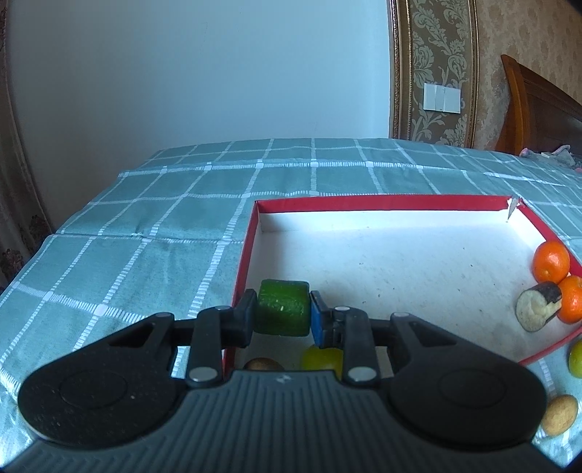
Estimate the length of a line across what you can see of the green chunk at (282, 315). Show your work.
Physical size ~ 3.0 cm
Edge pixels: (281, 335), (285, 280)
Size in pixels = sqrt((285 - 281)**2 + (335 - 280)**2) = 55 px
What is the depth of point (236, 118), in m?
0.72
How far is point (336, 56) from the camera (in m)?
0.66
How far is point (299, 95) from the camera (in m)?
0.71
